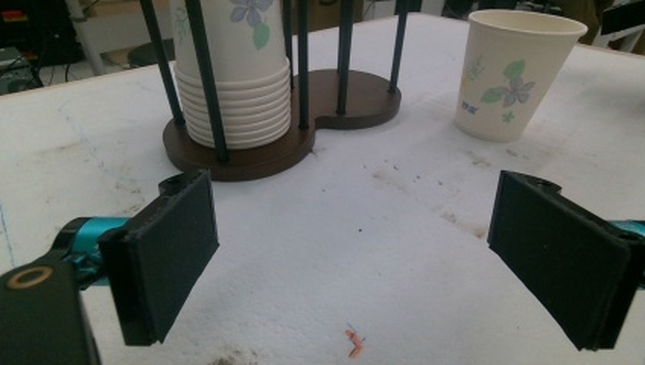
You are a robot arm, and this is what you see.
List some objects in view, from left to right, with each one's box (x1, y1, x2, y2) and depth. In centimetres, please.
1. floral paper cup: [170, 0, 286, 84]; 17.6 cm
2. floral paper cup: [455, 11, 587, 141]; 21.6 cm

